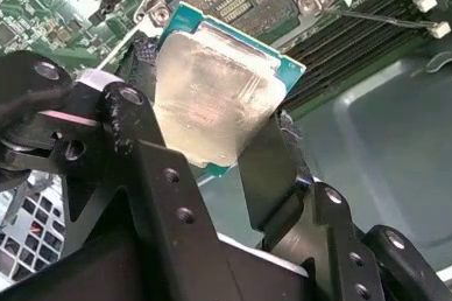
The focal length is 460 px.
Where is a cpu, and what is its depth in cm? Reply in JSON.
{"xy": [214, 90], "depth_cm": 14.3}
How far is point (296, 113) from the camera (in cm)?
31.0
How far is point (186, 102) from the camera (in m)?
0.146
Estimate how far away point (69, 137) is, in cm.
10.5
